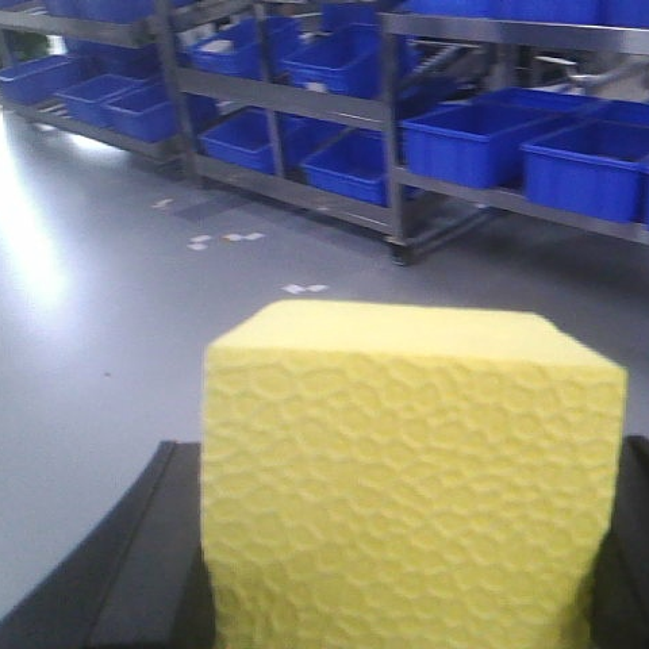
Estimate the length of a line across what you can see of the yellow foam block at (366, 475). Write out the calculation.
Physical size ~ 5.5 cm
Opposite edges: (202, 475), (614, 475)
Apparent size = 614 - 202 = 412 px
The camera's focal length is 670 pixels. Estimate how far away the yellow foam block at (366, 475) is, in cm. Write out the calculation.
Depth = focal length * physical size / apparent size = 670 * 5.5 / 412 = 8.9 cm
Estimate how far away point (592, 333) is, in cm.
202.7
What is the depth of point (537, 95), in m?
2.408
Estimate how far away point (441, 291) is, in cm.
231.0
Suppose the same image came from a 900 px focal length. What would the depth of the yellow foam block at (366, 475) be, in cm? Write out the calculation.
Depth = focal length * physical size / apparent size = 900 * 5.5 / 412 = 12.0 cm
